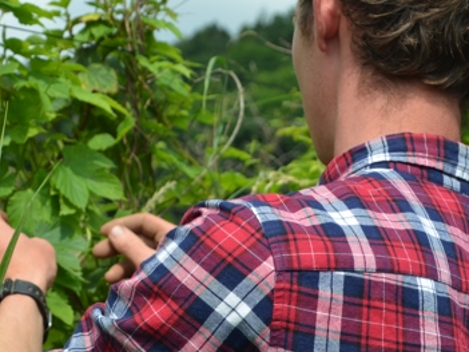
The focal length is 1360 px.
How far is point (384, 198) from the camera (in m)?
1.274
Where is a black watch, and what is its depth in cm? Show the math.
Location: (31, 293)
Edges: (3, 281), (51, 319)
Size in pixels = sqrt((51 - 3)**2 + (319 - 281)**2) = 61 px
Actual size ~ 6.7 cm
Depth = focal length * actual size / size in pixels = 1360 * 6.7 / 61 = 149.4 cm
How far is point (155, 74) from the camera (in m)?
1.913
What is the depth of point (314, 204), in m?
1.263
